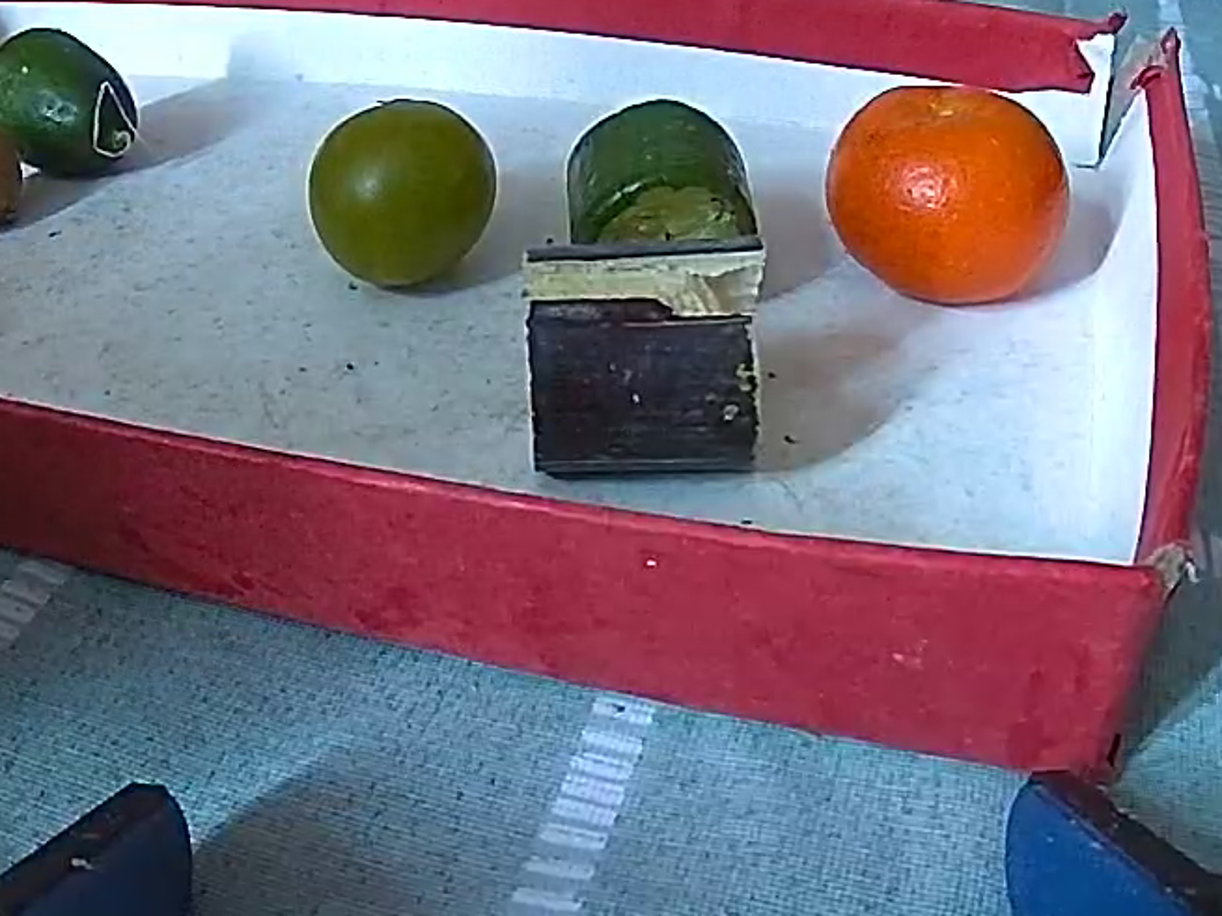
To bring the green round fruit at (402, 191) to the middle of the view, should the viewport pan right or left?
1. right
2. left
2. left

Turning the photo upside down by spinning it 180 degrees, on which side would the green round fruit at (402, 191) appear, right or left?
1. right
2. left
1. right

